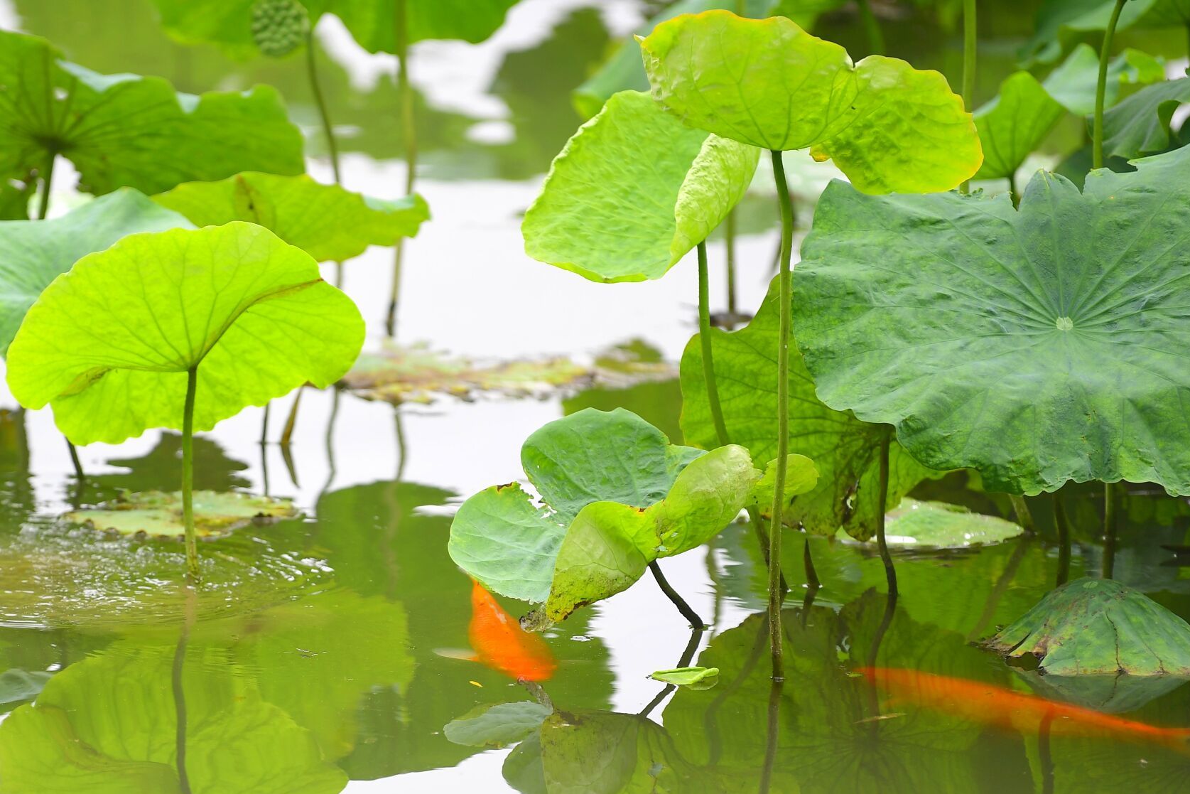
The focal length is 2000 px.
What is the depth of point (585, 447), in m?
1.861
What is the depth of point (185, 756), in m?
1.596
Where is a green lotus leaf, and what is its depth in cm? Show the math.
Location: (597, 510)
Edge pixels: (450, 556), (805, 468)
Size in pixels = √((805 - 450)² + (556 - 468)²) = 366 px
Actual size ≈ 32.9 cm
Distance from the camera = focal length · actual size / size in pixels = 2000 · 32.9 / 366 = 179.8 cm
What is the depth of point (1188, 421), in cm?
172.5
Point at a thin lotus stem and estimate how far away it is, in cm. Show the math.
Location: (781, 421)
Edge pixels: (776, 674), (781, 154)
Size in pixels = √((781 - 776)² + (674 - 154)²) = 520 px
Actual size ≈ 42.9 cm
Distance from the camera = focal length · actual size / size in pixels = 2000 · 42.9 / 520 = 165.0 cm
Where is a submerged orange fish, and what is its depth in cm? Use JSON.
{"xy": [1021, 709], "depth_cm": 169.0}
